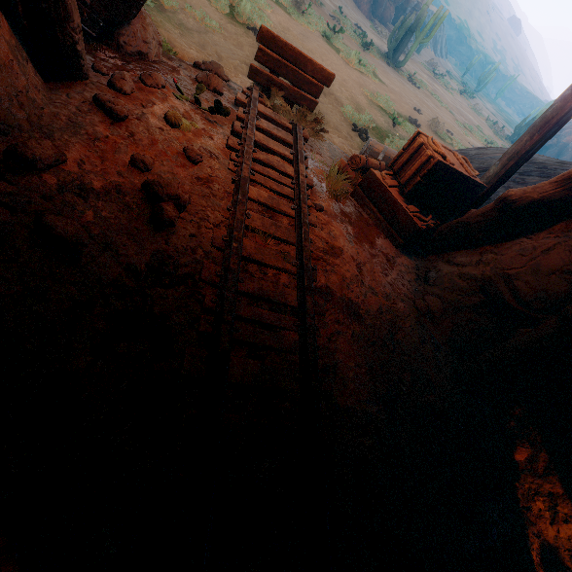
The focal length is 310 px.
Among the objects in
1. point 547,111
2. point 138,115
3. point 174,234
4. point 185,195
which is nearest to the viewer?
point 174,234

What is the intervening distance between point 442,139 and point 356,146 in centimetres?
799

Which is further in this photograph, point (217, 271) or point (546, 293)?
point (546, 293)

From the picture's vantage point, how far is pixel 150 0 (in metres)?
5.91

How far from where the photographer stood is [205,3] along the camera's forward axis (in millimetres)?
7708

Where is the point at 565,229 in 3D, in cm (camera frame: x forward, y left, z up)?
(316, -290, 59)

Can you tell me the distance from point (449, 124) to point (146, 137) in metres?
17.8

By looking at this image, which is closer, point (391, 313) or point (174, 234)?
point (174, 234)

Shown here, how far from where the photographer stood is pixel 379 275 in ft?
12.2

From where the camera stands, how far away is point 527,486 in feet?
9.60

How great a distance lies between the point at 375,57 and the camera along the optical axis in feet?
52.0

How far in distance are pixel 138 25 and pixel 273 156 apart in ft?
7.13

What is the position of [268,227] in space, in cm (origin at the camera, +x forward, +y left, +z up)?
(319, 17, 59)

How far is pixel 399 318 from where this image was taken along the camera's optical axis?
345 centimetres

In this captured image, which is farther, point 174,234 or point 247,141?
point 247,141

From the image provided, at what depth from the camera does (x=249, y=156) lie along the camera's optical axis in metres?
3.57

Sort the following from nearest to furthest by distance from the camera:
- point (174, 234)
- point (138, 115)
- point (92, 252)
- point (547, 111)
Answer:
point (92, 252) → point (174, 234) → point (138, 115) → point (547, 111)

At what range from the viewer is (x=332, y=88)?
8.97 metres

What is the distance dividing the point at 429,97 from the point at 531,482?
2038cm

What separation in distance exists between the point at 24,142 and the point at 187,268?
4.16ft

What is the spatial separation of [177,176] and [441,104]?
20.8m

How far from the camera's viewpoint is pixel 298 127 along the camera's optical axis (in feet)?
15.2

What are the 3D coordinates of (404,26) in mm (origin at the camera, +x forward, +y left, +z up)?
(16127, -6030, 13171)
